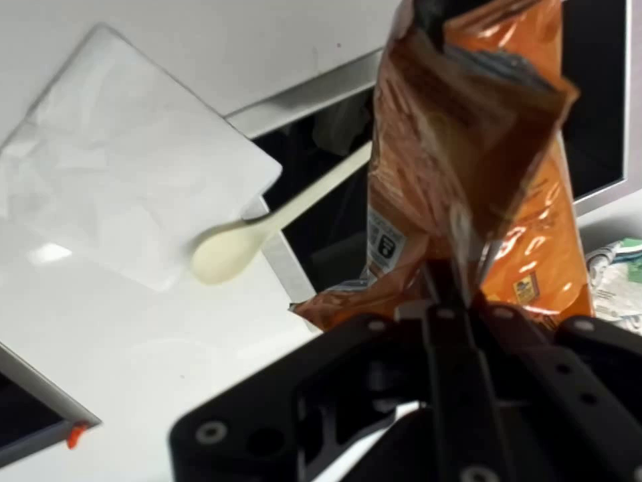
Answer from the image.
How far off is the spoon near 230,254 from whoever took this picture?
approximately 33.1 centimetres
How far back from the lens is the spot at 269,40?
approximately 26.4 centimetres
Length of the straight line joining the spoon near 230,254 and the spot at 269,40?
approximately 13.7 centimetres
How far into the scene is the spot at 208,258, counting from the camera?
approximately 32.7 centimetres
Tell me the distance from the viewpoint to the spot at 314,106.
approximately 28.9 centimetres
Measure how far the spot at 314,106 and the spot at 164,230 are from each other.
approximately 12.1 centimetres
